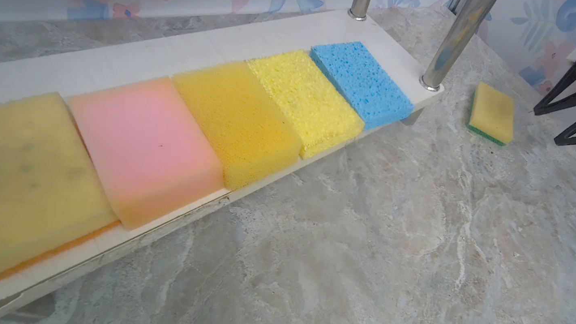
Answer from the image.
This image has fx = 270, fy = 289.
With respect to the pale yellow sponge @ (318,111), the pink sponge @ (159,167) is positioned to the left in the frame.
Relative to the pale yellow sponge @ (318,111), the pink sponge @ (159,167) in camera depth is closer.
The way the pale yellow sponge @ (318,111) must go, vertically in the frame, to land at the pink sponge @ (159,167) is down.
